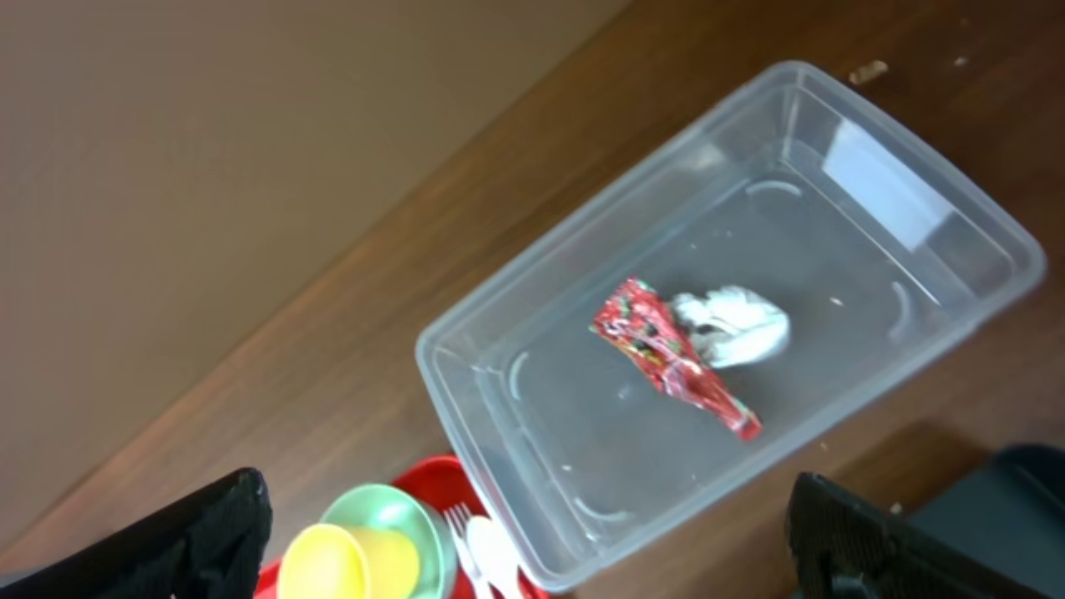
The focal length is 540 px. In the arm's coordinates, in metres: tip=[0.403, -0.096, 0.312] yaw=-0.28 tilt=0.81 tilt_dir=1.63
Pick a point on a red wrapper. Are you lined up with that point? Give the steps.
Red wrapper: at (634, 323)
Where the gripper would land, going straight down: (678, 482)
Offset right in the picture ≈ -0.020 m
Offset up in the picture ≈ 0.111 m
Picture right, in the arm's axes = (cos(yaw), sin(yaw)) = (cos(-0.28), sin(-0.28)) = (0.961, -0.276)
Picture up, in the arm's axes = (-sin(yaw), cos(yaw)) = (0.276, 0.961)
Move = offset right * picture right + offset up * picture up = -0.020 * (0.961, -0.276) + 0.111 * (0.276, 0.961) = (0.011, 0.112) m
New position = tip + move = (0.403, -0.096) + (0.011, 0.112) = (0.414, 0.016) m
Distance to move = sqrt(0.011^2 + 0.112^2) = 0.113 m
Lined up (within 0.02 m)? 0.113 >= 0.02, so no
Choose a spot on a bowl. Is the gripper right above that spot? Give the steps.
Bowl: at (375, 506)
Where the gripper would land, going straight down: (678, 482)
Offset right in the picture ≈ -0.222 m
Offset up in the picture ≈ -0.018 m
Picture right, in the arm's axes = (cos(yaw), sin(yaw)) = (cos(-0.28), sin(-0.28)) = (0.961, -0.276)
Picture up, in the arm's axes = (-sin(yaw), cos(yaw)) = (0.276, 0.961)
Move = offset right * picture right + offset up * picture up = -0.222 * (0.961, -0.276) + (-0.018) * (0.276, 0.961) = (-0.218, 0.044) m
New position = tip + move = (0.403, -0.096) + (-0.218, 0.044) = (0.185, -0.052) m
Distance to move = sqrt((-0.218)^2 + 0.044^2) = 0.222 m
Lined up (within 0.02 m)? 0.222 >= 0.02, so no
